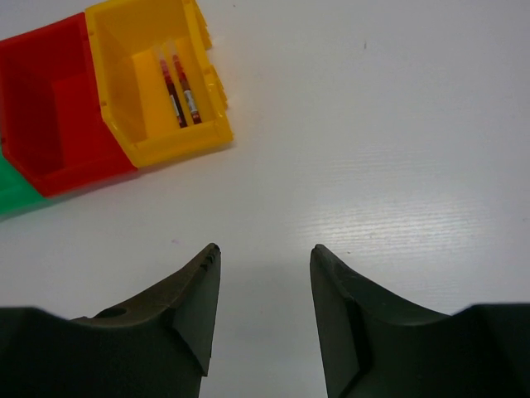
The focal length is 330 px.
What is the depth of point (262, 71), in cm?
40.1
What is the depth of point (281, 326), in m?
0.345
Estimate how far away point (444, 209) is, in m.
0.342
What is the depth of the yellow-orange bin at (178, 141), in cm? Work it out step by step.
Physical size ≈ 12.2 cm
Edges: (98, 90), (212, 65)
Size in pixels = sqrt((212 - 98)^2 + (90 - 65)^2) = 117 px
Depth = focal length * physical size / size in pixels = 330 * 12.2 / 117 = 34.4 cm
